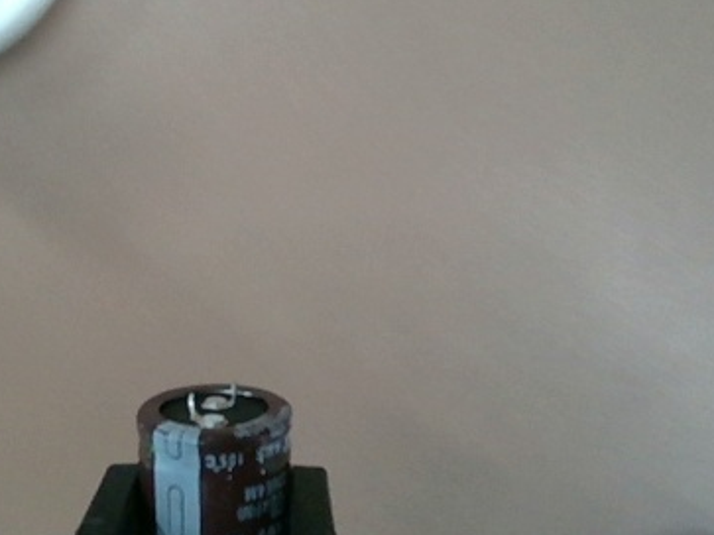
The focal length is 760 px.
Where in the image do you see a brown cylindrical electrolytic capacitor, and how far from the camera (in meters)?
(215, 520), 0.136 meters

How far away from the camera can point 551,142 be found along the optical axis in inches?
12.11

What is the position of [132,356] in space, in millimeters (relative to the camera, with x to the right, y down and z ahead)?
(-98, 39, 323)

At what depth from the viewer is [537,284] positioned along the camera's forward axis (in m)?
0.321

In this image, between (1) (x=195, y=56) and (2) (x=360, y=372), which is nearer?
(1) (x=195, y=56)

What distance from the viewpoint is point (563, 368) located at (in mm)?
330

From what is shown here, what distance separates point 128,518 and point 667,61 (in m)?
0.259

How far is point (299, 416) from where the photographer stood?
1.090 feet

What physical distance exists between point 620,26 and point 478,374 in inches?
5.81

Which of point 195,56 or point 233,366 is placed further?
point 233,366

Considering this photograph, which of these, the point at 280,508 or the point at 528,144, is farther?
the point at 528,144

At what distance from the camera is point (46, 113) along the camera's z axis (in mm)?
297

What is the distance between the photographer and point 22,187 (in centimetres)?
30.4

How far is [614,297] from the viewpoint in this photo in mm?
323

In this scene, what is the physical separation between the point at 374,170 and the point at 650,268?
0.117m

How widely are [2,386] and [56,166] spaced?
0.339 feet

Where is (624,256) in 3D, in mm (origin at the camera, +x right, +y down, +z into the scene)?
(106, -5, 319)

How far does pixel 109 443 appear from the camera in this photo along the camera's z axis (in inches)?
13.09
